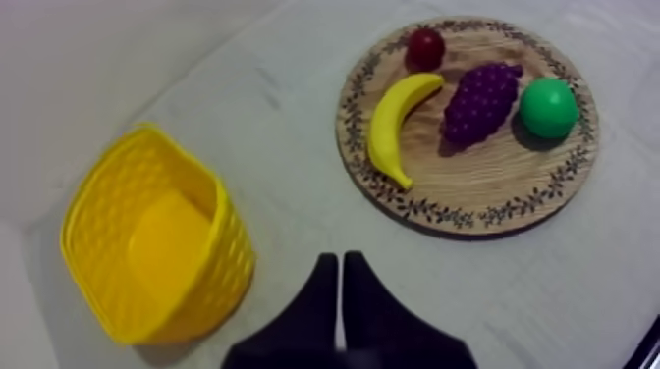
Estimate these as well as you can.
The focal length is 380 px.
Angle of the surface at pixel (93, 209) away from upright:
4 deg
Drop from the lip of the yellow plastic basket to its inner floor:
10.9 centimeters
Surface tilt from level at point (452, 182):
11 deg
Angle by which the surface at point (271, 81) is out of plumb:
90 deg
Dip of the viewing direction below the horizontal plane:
59 deg
